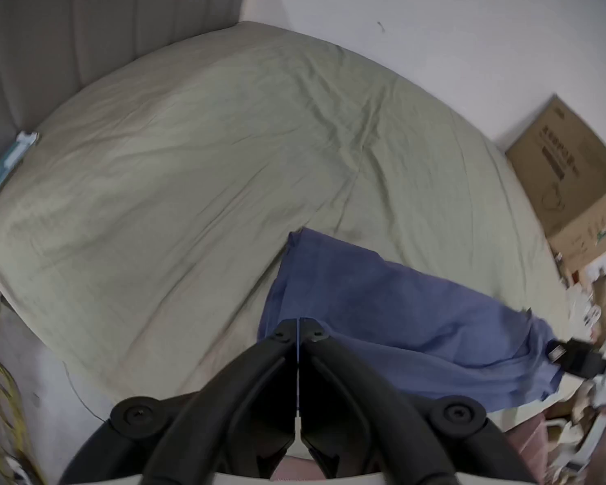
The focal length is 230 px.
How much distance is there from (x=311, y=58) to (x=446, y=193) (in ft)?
1.70

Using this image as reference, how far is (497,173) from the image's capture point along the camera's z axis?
0.61 m

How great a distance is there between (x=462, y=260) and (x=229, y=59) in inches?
23.79

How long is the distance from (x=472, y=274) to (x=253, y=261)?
0.33 metres

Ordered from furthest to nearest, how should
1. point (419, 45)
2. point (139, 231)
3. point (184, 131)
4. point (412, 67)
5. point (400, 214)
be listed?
point (412, 67) > point (419, 45) > point (400, 214) > point (184, 131) > point (139, 231)

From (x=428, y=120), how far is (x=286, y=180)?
0.57 metres

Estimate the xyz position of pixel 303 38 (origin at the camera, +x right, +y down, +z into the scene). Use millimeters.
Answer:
(7, -772, 651)

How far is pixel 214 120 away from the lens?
27.5 centimetres

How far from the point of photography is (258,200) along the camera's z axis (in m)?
0.23

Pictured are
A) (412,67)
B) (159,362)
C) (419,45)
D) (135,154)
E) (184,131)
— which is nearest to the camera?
(159,362)

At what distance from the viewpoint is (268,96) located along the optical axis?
1.124 ft

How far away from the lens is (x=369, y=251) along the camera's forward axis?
0.778ft

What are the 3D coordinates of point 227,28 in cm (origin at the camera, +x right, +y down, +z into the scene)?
(-26.3, -74.3, 54.7)

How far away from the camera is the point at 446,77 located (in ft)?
2.39

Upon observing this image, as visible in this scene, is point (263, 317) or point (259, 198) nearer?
point (263, 317)

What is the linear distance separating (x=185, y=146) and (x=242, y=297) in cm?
19.2

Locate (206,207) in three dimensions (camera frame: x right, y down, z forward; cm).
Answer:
(-9.4, -3.4, 21.2)

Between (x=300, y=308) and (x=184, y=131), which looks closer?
(x=300, y=308)

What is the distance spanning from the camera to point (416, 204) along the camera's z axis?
324 mm

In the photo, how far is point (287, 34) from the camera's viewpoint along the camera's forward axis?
0.63m

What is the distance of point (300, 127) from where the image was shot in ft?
1.06

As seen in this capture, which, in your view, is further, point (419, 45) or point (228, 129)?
point (419, 45)

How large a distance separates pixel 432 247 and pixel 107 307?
0.37 m
